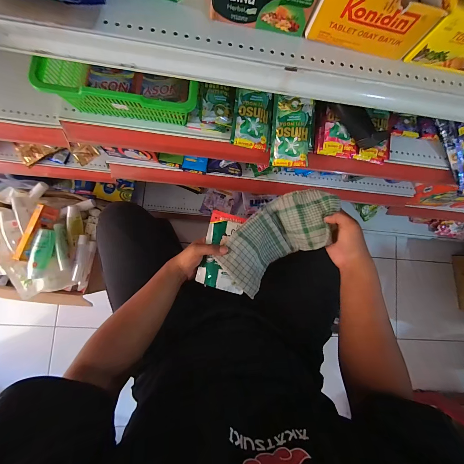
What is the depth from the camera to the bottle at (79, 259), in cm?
66.6
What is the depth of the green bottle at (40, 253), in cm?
62.9
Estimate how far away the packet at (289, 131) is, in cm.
42.8
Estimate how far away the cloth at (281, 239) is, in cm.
50.1
